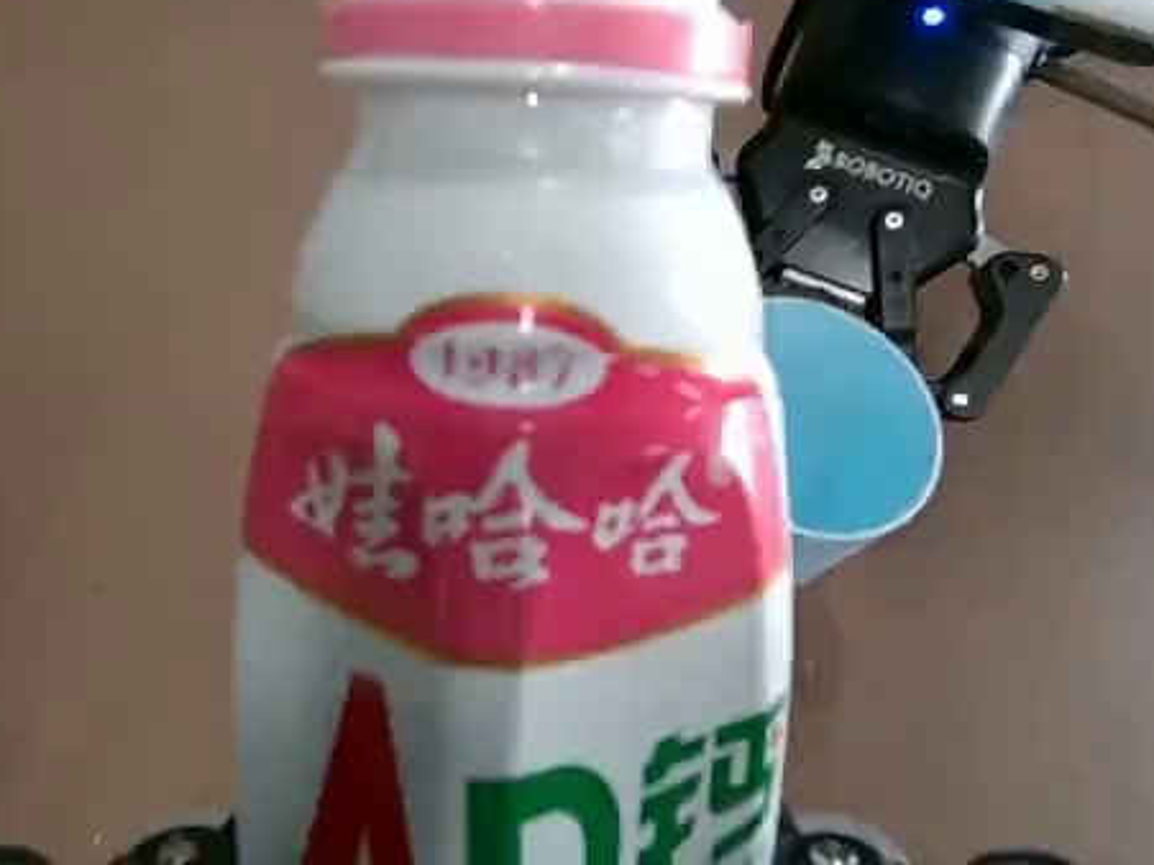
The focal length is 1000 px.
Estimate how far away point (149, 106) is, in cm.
37.5
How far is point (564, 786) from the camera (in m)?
0.08
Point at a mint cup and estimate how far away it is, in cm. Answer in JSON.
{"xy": [861, 408], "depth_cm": 28.7}
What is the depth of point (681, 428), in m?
0.08
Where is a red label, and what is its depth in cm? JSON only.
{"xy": [507, 484], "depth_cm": 7.3}
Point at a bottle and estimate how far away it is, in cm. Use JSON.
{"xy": [513, 579], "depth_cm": 7.4}
